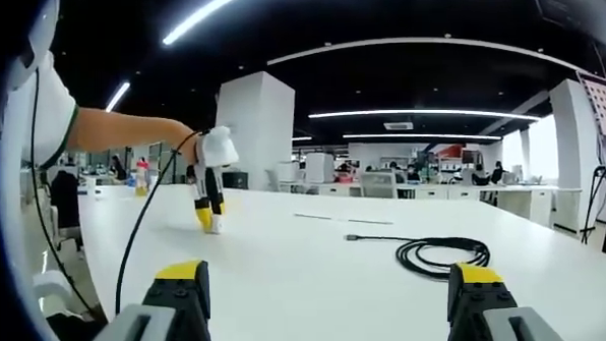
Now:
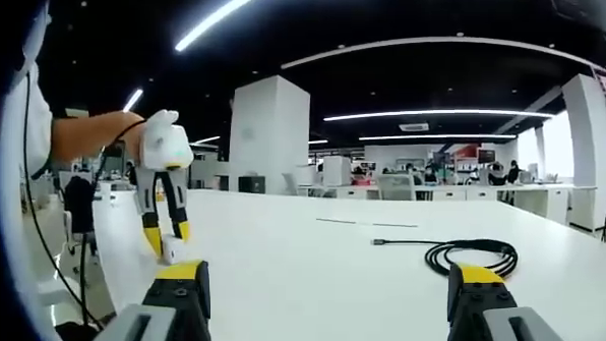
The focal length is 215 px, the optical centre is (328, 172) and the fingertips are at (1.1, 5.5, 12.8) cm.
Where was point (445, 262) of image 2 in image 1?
[416, 259]
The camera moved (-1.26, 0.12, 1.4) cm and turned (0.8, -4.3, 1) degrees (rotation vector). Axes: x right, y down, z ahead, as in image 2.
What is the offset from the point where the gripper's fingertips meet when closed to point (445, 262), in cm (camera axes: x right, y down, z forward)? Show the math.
Match in image 1: (416, 259)
Lens distortion: too large to triangulate
Depth by eye ≈ 27.1 cm
Right of the camera ≈ 17.8 cm
Down from the camera ≈ 13.6 cm
Offset = (right, down, depth) - fingertips = (17.8, 13.6, 27.1) - (1.1, 5.5, 12.8) = (16.7, 8.1, 14.3) cm
Between the fingers? no
